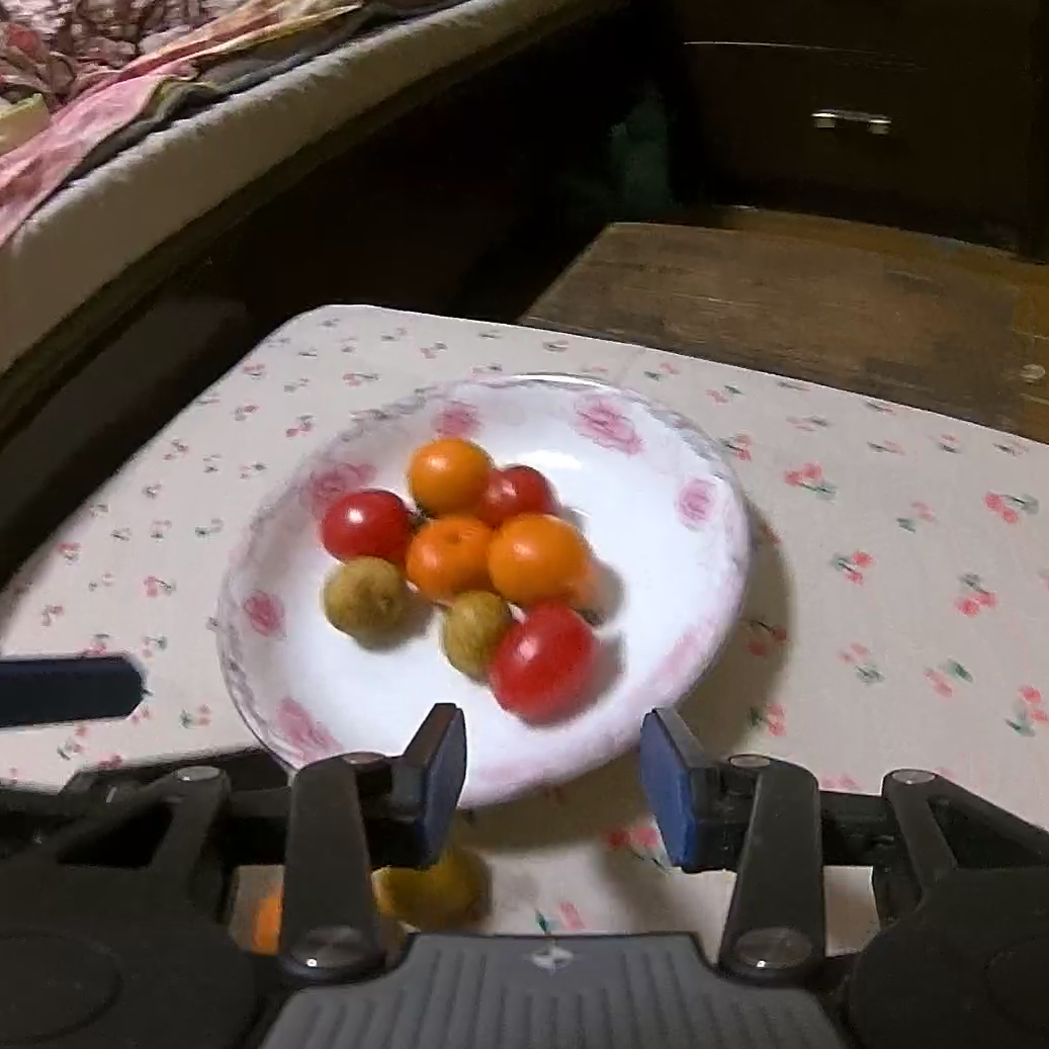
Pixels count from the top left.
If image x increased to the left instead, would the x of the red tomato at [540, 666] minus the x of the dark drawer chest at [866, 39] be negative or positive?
positive

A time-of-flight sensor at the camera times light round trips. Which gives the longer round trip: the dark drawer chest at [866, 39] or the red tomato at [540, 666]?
the dark drawer chest

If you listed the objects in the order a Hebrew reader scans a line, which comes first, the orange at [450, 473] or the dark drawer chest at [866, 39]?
the dark drawer chest

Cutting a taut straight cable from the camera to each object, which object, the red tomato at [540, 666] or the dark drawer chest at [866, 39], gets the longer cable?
the dark drawer chest

